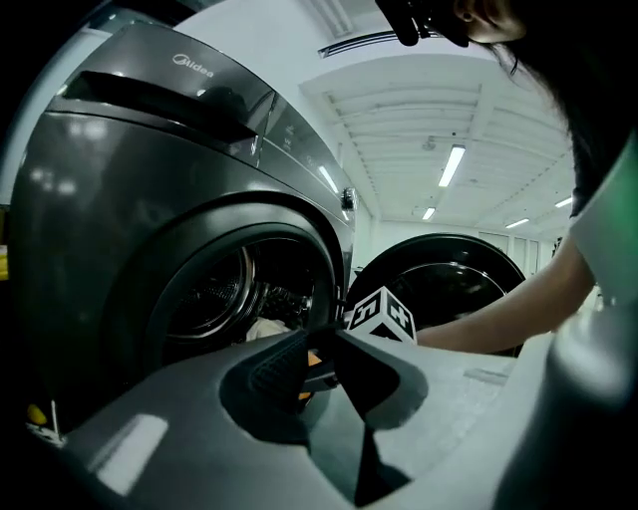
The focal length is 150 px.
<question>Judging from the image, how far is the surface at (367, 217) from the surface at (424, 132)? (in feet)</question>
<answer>9.8 feet</answer>
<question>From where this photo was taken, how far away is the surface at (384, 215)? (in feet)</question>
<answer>17.4 feet</answer>
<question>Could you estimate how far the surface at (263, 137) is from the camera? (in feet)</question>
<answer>0.4 feet</answer>
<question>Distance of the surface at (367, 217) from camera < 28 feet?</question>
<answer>Yes</answer>
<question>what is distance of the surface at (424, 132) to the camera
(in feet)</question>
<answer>5.0 feet</answer>
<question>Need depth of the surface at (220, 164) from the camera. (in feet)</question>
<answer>0.3 feet</answer>
